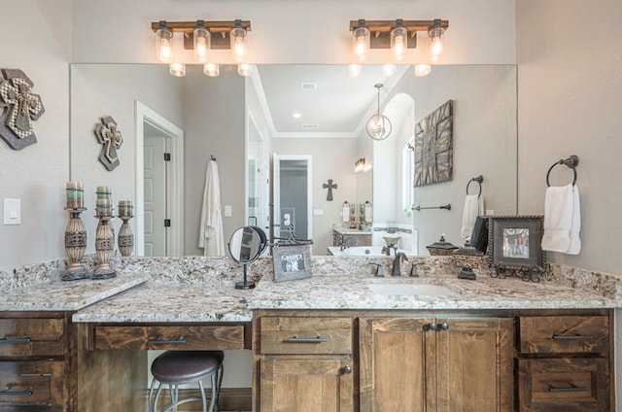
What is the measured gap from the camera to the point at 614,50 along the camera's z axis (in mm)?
1241

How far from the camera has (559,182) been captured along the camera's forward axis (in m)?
1.52

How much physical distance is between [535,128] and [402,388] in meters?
1.55

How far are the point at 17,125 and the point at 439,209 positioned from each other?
7.92ft

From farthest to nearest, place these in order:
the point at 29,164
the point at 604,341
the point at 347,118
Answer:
1. the point at 347,118
2. the point at 29,164
3. the point at 604,341

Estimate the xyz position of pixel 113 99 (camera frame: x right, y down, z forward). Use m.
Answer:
(-1.24, -0.67, 1.87)

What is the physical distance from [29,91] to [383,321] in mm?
2050

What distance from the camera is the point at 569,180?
57.4 inches

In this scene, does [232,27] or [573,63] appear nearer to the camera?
[573,63]

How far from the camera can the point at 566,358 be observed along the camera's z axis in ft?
4.08

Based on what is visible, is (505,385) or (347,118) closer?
(505,385)

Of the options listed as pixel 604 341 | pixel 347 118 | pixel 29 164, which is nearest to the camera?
pixel 604 341

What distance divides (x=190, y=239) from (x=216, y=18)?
1360mm

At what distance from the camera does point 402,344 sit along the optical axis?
1255mm

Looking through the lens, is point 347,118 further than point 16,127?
Yes

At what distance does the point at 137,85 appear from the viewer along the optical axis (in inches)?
74.1

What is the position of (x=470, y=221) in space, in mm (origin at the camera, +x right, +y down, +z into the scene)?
(1014, 96, 1889)

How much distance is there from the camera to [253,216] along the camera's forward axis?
1.96 m

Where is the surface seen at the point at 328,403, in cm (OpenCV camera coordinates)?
(8, 83, 124)

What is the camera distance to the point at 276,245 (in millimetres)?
1708

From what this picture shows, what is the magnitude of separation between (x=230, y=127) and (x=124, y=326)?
51.9 inches

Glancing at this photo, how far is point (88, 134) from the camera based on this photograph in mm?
1826

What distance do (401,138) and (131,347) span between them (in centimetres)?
208
